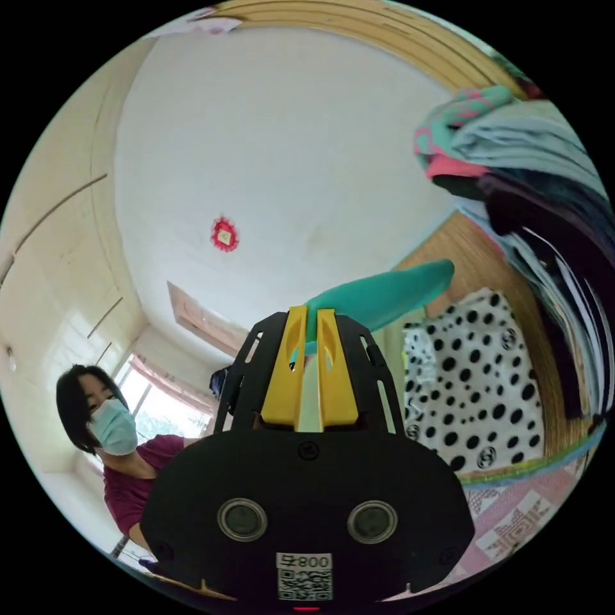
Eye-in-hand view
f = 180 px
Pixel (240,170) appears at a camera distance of ninety-five centimetres.
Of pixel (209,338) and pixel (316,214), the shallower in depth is pixel (316,214).
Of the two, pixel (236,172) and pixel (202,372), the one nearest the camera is pixel (236,172).
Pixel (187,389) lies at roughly three hundred thirty-seven centimetres from the camera.
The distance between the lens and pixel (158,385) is three hundred eight centimetres.
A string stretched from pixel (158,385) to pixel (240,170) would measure four hundred sixty centimetres.
